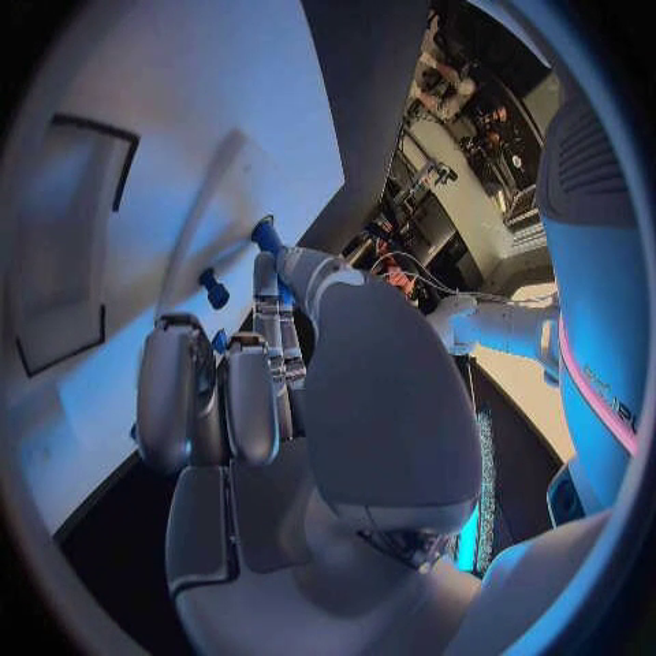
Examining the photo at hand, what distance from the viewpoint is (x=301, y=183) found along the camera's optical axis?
0.133 metres

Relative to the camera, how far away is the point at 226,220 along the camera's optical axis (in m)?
0.091

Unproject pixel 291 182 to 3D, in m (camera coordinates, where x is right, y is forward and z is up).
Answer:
(-0.024, 0.122, 0.088)

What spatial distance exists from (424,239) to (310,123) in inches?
56.78

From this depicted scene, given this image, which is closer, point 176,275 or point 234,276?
point 176,275

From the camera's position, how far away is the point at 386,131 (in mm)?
169

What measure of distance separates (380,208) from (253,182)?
0.543m

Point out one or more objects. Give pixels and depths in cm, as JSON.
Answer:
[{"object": "blue peg", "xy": [213, 287], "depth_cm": 10.6}]

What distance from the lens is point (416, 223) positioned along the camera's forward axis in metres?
1.207

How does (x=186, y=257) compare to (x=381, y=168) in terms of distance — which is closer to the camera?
(x=186, y=257)

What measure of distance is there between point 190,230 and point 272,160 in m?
0.057

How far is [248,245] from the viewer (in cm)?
13.0

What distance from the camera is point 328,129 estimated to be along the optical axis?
0.342ft

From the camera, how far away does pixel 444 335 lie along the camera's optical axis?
0.390 m

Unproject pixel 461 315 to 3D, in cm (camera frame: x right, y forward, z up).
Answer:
(33.4, 37.0, 2.3)

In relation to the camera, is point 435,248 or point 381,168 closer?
point 381,168

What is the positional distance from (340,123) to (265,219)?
85 mm

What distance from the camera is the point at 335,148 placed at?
130 millimetres
